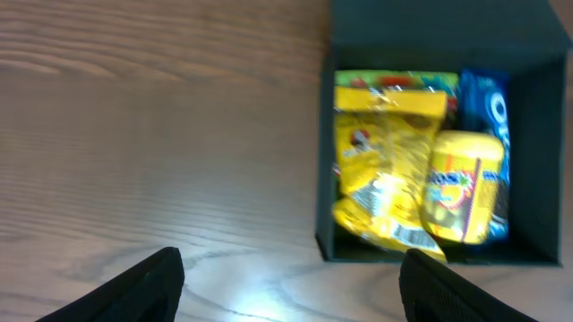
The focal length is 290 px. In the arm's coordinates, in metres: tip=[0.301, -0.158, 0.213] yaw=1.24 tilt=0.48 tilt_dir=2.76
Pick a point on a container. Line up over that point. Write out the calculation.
Container: pixel (535, 134)
Going straight down, the gripper lands at: (281, 196)
Error right in the picture ≈ 0.232 m
Error up in the picture ≈ 0.065 m
Picture right, in the arm's axes = (cos(yaw), sin(yaw)) = (cos(1.24), sin(1.24)) = (0.325, 0.946)
Picture up, in the arm's axes = (-sin(yaw), cos(yaw)) = (-0.946, 0.325)
Move = error right × picture right + error up × picture up = 0.232 × (0.325, 0.946) + 0.065 × (-0.946, 0.325) = (0.014, 0.241) m
Goal = tip + move = (0.301, -0.158) + (0.014, 0.241) = (0.315, 0.083) m
Length of the move = √(0.014² + 0.241²) = 0.241 m
Already lined up (within 0.02 m)? 0.241 ≥ 0.02, so no
